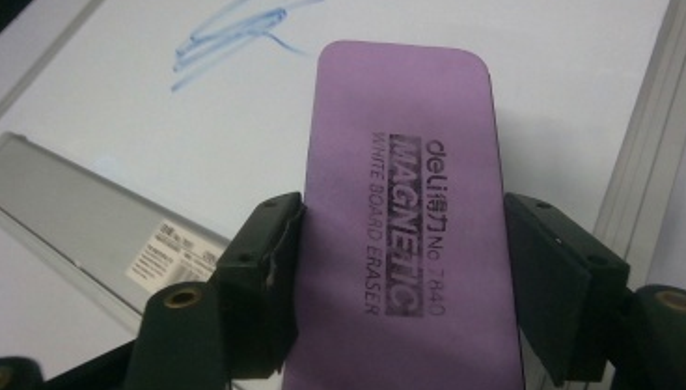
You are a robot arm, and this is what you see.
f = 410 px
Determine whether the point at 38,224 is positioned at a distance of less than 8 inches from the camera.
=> nope
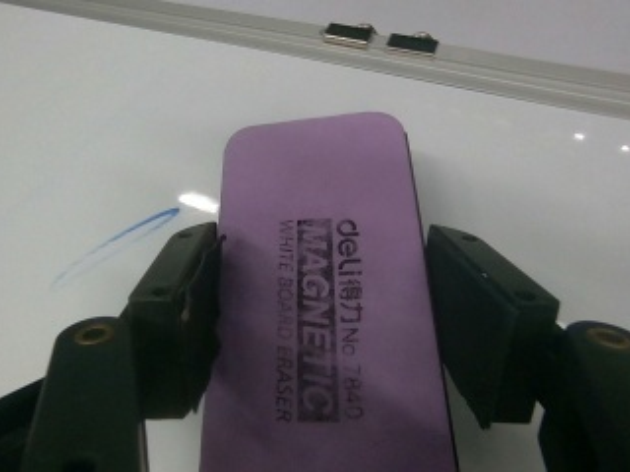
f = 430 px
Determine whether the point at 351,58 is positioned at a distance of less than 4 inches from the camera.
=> nope
